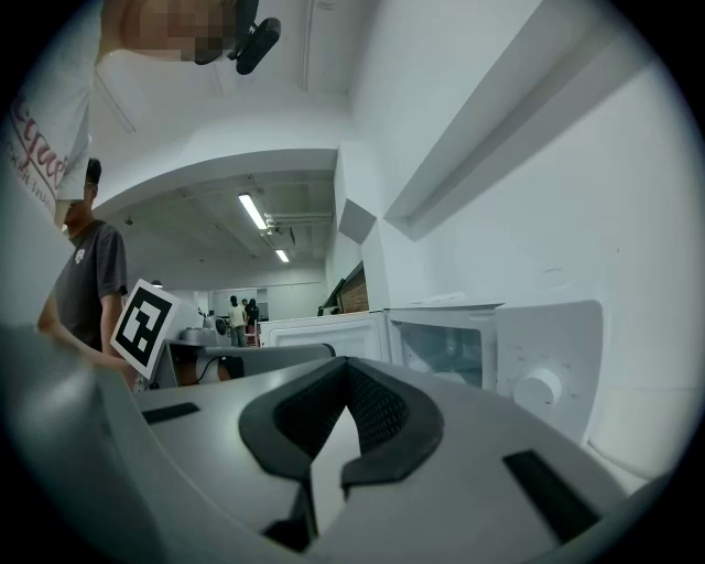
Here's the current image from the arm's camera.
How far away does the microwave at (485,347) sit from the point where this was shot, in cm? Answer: 16.5cm.
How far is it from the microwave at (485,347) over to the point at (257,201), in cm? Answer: Around 365.0cm.
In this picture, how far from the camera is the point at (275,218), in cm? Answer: 311.9cm or so.
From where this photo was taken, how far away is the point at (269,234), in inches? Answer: 148.0in, roughly.
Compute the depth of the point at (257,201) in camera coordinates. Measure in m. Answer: 2.813m, roughly.
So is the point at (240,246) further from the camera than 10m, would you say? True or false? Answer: false
